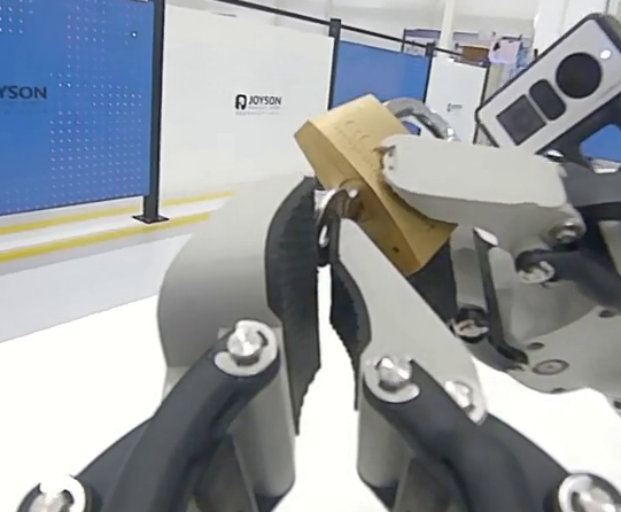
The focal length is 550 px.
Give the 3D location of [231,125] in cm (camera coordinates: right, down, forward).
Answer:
(-43.8, -72.0, 302.8)

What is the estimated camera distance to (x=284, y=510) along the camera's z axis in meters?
0.381

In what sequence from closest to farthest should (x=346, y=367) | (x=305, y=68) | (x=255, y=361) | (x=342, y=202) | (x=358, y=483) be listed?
(x=255, y=361) → (x=342, y=202) → (x=358, y=483) → (x=346, y=367) → (x=305, y=68)

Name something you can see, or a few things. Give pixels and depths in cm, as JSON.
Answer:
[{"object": "small silver key", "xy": [335, 207], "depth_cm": 13.6}]

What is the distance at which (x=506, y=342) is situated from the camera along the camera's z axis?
17.1cm

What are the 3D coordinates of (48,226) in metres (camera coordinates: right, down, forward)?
(-1.125, -0.127, 2.400)

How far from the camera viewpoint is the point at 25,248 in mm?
2187

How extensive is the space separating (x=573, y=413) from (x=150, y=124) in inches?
96.83

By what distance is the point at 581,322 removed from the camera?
0.523 feet

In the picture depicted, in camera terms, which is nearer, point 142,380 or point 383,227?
point 383,227

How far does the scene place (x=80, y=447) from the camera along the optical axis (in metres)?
0.415

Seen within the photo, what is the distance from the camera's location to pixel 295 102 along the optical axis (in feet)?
11.111

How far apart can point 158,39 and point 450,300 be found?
2.667 m

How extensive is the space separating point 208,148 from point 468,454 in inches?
117.83

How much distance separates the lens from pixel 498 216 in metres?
0.135

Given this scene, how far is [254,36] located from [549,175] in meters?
3.069

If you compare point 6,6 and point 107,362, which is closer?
point 107,362

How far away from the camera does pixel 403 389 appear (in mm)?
78
